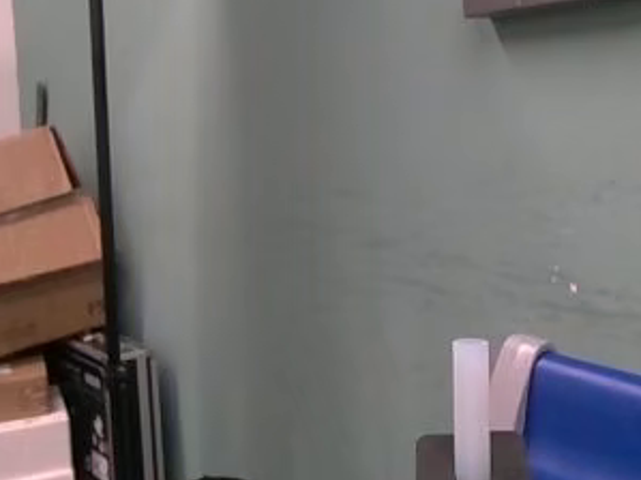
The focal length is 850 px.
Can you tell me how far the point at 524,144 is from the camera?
2.908 ft

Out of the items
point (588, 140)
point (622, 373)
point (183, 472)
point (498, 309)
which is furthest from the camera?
point (183, 472)

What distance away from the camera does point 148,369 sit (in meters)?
1.75

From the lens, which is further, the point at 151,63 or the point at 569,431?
the point at 151,63

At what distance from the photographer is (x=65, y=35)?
2.15 meters

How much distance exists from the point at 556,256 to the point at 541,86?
17.8cm

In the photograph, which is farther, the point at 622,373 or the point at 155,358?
the point at 155,358

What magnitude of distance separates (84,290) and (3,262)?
177mm

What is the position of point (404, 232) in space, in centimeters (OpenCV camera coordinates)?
(10.9, -1.1, 108.4)

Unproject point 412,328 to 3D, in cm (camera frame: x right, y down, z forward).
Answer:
(12.1, 11.3, 109.8)

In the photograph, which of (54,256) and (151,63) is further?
(54,256)

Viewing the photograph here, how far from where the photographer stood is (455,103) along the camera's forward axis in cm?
96.6

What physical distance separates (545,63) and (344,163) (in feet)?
1.30

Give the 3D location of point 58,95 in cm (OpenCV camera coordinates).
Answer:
(-67.0, -37.9, 224.5)

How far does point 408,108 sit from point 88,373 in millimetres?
1015

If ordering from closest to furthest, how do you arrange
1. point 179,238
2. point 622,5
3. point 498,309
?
point 622,5 < point 498,309 < point 179,238

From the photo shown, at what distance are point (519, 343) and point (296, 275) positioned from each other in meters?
0.94

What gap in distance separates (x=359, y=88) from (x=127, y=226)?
3.031 ft

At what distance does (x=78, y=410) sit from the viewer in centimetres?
182.6

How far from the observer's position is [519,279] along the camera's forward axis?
36.30 inches

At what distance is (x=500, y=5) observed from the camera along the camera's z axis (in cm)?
83.3

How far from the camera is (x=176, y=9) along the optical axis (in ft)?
5.13

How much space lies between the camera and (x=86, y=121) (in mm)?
2081
